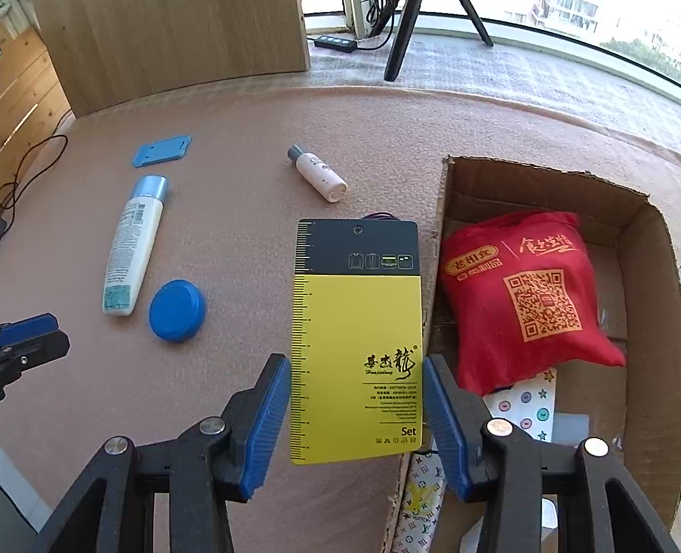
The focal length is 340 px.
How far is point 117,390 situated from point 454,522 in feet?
0.890

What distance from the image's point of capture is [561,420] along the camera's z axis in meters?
0.158

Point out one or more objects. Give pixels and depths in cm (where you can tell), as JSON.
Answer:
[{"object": "box", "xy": [677, 289]}, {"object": "yellow card", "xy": [358, 342], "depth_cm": 12.5}, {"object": "red bag", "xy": [522, 300], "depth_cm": 14.7}]

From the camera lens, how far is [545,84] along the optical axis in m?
0.322

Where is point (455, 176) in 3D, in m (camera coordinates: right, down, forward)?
(0.075, -0.065, 0.205)

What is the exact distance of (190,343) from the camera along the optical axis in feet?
0.773

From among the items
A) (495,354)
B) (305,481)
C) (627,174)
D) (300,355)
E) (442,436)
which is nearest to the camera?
(442,436)

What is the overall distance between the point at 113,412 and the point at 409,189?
12.28 inches

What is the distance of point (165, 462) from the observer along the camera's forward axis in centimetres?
6.6

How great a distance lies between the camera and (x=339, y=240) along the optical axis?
0.447 ft

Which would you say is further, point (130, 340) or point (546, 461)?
point (130, 340)

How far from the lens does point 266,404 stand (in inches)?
3.51

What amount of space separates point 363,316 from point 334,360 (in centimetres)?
2.0

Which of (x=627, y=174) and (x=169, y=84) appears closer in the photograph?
(x=627, y=174)

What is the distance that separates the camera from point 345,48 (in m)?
0.391

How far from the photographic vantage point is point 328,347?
125 mm

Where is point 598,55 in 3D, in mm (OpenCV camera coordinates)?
(409, -357, 330)

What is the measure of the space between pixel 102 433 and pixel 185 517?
254mm
